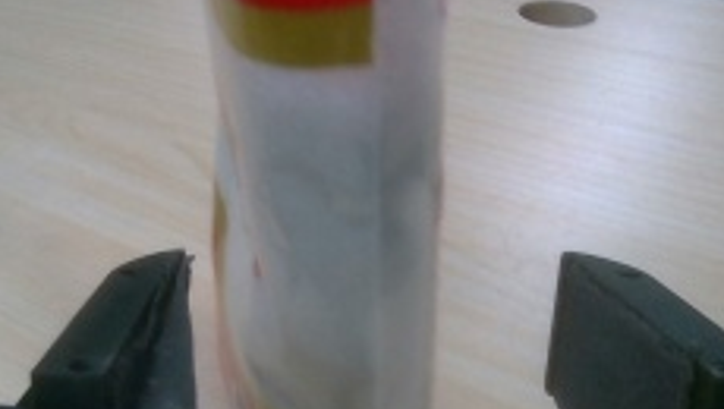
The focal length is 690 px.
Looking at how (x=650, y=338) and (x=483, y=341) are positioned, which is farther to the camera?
(x=483, y=341)

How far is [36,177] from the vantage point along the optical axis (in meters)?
0.296

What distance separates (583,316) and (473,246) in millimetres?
160

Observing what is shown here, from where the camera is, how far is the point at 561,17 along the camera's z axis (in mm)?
427

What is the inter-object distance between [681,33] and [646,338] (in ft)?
1.215

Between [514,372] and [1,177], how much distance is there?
23.5 cm

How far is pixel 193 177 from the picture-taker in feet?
0.964

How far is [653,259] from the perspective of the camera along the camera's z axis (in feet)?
0.812

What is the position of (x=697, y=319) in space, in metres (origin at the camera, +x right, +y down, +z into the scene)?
(0.039, 0.013, 0.081)

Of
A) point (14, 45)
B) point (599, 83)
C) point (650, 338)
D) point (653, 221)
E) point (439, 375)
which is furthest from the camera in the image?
point (14, 45)

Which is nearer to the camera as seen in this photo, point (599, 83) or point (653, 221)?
point (653, 221)

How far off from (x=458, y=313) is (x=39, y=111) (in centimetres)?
24.7

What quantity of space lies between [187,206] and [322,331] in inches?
7.54

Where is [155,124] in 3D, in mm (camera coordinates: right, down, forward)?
(-102, -39, 334)

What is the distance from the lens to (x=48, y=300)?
9.13 inches

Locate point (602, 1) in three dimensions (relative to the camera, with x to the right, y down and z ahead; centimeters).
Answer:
(14.7, -12.4, 44.3)

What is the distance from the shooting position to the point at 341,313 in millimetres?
94

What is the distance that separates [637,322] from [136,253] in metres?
0.207

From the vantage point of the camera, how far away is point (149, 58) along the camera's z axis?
1.295ft

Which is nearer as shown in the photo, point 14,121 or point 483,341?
point 483,341

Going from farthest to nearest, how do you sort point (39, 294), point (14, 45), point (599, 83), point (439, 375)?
point (14, 45) > point (599, 83) > point (39, 294) > point (439, 375)

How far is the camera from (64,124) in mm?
336

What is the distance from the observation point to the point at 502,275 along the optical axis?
0.794ft
